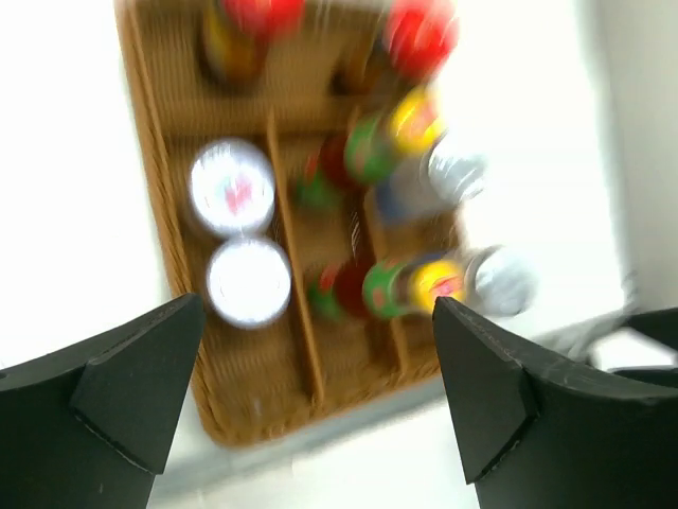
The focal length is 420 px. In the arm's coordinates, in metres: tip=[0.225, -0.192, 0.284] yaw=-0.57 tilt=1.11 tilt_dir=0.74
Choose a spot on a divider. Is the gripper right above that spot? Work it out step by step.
Divider: pixel (314, 366)
Where the gripper would land: (217, 315)
Offset right in the picture ≈ 0.096 m
Offset up in the picture ≈ -0.043 m
Picture right, in the arm's axes = (cos(yaw), sin(yaw)) = (cos(-0.57), sin(-0.57)) = (0.842, -0.540)
Picture up, in the arm's axes = (-sin(yaw), cos(yaw)) = (0.540, 0.842)
Move = offset right × picture right + offset up × picture up = 0.096 × (0.842, -0.540) + (-0.043) × (0.540, 0.842) = (0.058, -0.088) m
New position = tip + move = (0.225, -0.192) + (0.058, -0.088) = (0.283, -0.280) m
Length of the move = √(0.058² + (-0.088)²) = 0.105 m
Lined up (within 0.02 m)? 0.105 ≥ 0.02, so no
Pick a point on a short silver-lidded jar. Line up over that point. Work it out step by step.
Short silver-lidded jar: pixel (231, 180)
Where the gripper would land: (217, 315)
Offset right in the picture ≈ 0.005 m
Offset up in the picture ≈ 0.103 m
Picture right, in the arm's axes = (cos(yaw), sin(yaw)) = (cos(-0.57), sin(-0.57)) = (0.842, -0.540)
Picture up, in the arm's axes = (-sin(yaw), cos(yaw)) = (0.540, 0.842)
Move = offset right × picture right + offset up × picture up = 0.005 × (0.842, -0.540) + 0.103 × (0.540, 0.842) = (0.060, 0.084) m
New position = tip + move = (0.225, -0.192) + (0.060, 0.084) = (0.285, -0.108) m
Length of the move = √(0.060² + 0.084²) = 0.103 m
Lined up before the move (within 0.02 m)? 0.103 ≥ 0.02, so no
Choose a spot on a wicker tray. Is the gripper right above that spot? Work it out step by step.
Wicker tray: pixel (277, 379)
Where the gripper would land: (217, 315)
Offset right in the picture ≈ 0.080 m
Offset up in the picture ≈ -0.059 m
Picture right, in the arm's axes = (cos(yaw), sin(yaw)) = (cos(-0.57), sin(-0.57)) = (0.842, -0.540)
Picture up, in the arm's axes = (-sin(yaw), cos(yaw)) = (0.540, 0.842)
Move = offset right × picture right + offset up × picture up = 0.080 × (0.842, -0.540) + (-0.059) × (0.540, 0.842) = (0.036, -0.093) m
New position = tip + move = (0.225, -0.192) + (0.036, -0.093) = (0.261, -0.285) m
Length of the move = √(0.036² + (-0.093)²) = 0.100 m
Lined up (within 0.02 m)? 0.100 ≥ 0.02, so no
